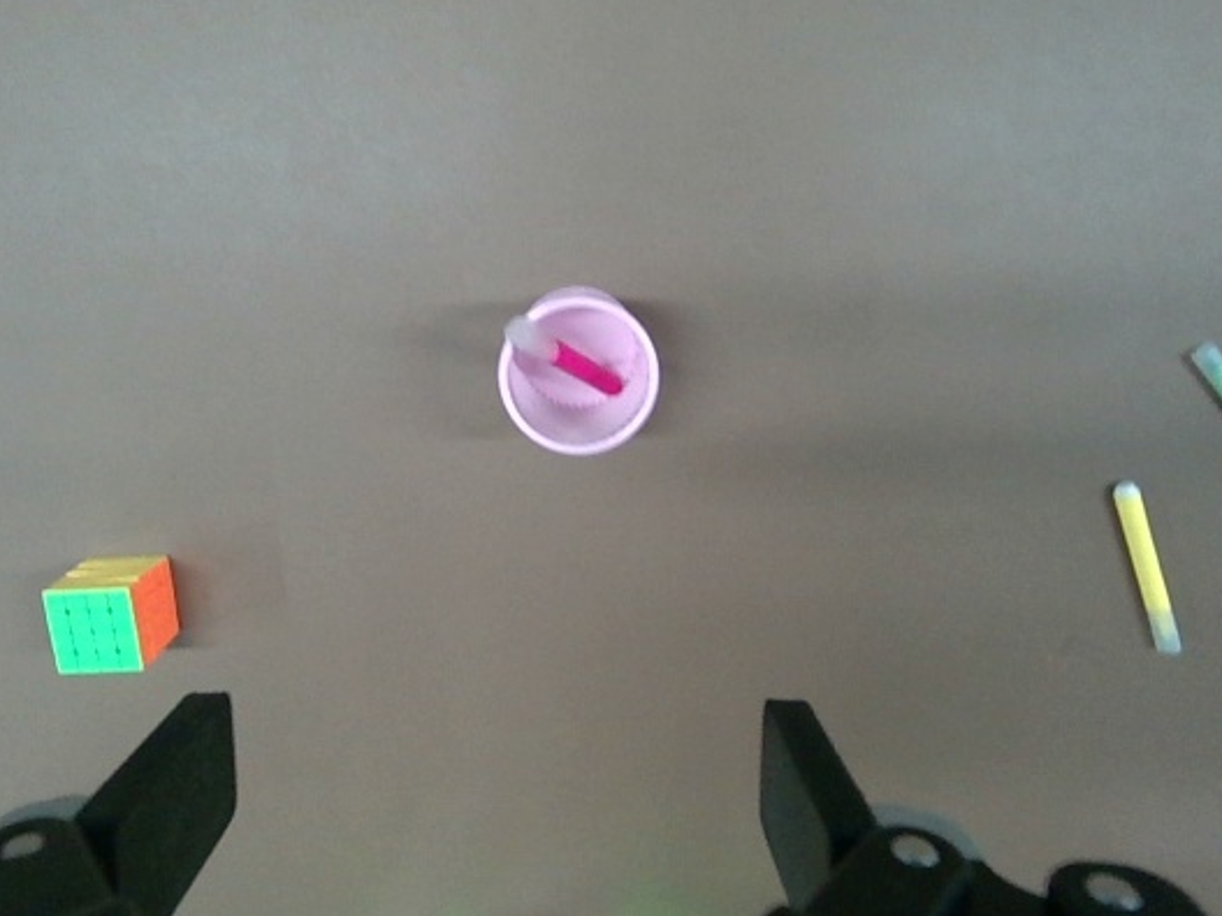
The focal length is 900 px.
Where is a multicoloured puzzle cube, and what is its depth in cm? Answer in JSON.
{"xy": [112, 611], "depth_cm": 58.3}
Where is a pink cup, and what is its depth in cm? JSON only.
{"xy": [559, 413], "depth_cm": 57.9}
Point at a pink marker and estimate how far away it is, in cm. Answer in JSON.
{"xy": [525, 332], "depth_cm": 49.3}
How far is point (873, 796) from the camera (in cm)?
66.7
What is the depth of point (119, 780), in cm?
12.0
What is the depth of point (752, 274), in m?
0.587
